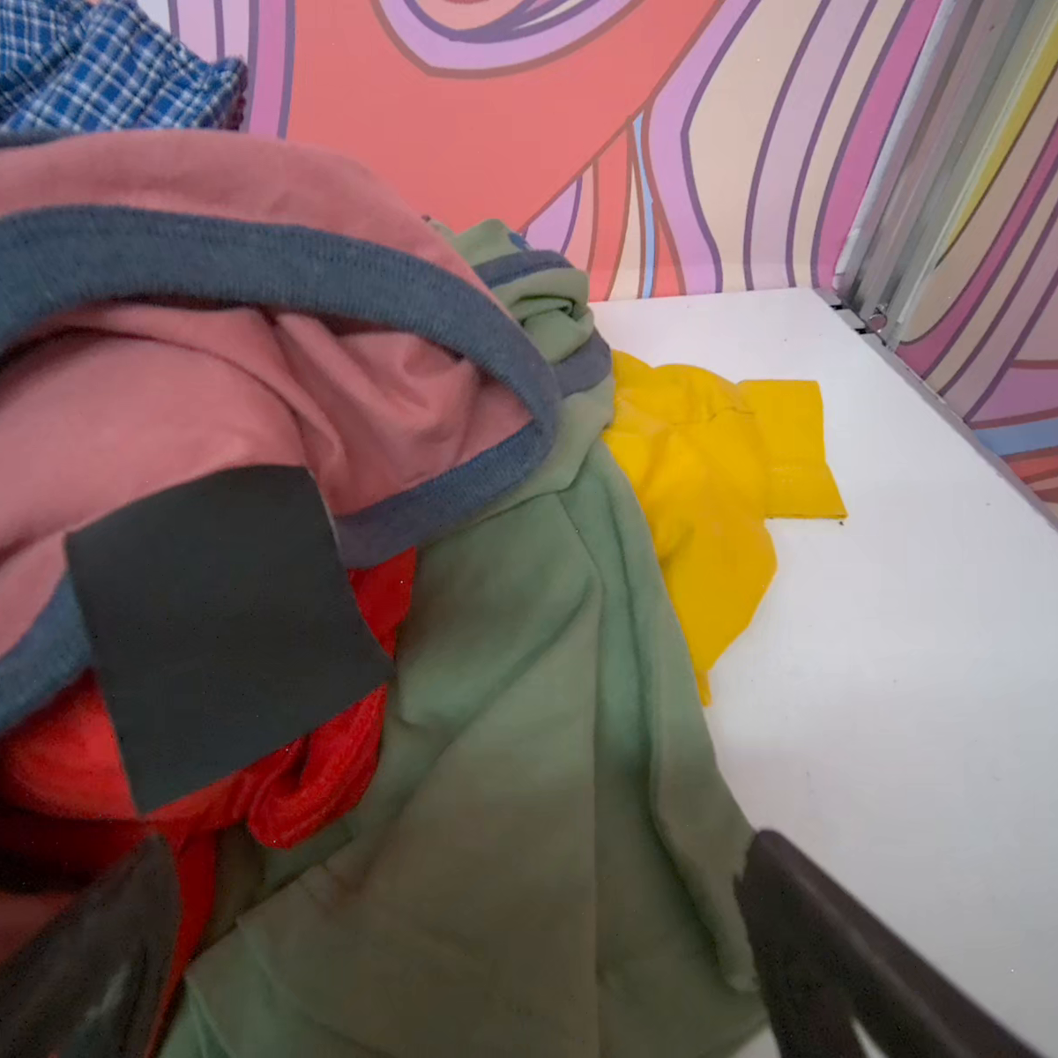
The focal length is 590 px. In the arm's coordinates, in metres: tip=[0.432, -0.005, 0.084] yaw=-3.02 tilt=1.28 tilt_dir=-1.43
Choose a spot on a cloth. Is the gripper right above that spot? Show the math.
Cloth: pixel (11, 63)
Spot straight below the gripper: (456, 950)
Gap right in the image ≈ -0.110 m
Gap up in the image ≈ 0.160 m
Image right, in the arm's axes = (cos(yaw), sin(yaw)) = (cos(-3.02), sin(-3.02)) = (-0.993, -0.121)
Image up, in the arm's axes = (-sin(yaw), cos(yaw)) = (0.121, -0.993)
Move = gap right · image right + gap up · image up = -0.110 · (-0.993, -0.121) + 0.160 · (0.121, -0.993) = (0.129, -0.146) m
New position = tip + move = (0.432, -0.005) + (0.129, -0.146) = (0.561, -0.151) m
Distance to move = √(0.129² + (-0.146)²) = 0.195 m
Lined up (within 0.02 m)? 0.195 ≥ 0.02, so no
